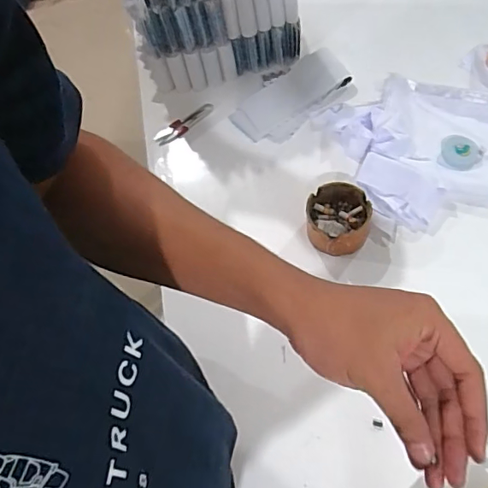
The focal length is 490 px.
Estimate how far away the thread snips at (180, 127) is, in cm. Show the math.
Endpoints: (156, 144), (211, 104)
Real size ≈ 10.8 cm
Size in the image = √((211 − 156)² + (144 − 104)²) = 68 px
Distance from the camera = focal length × real size ÷ size in the image = 490 × 10.8 ÷ 68 = 77.8 cm
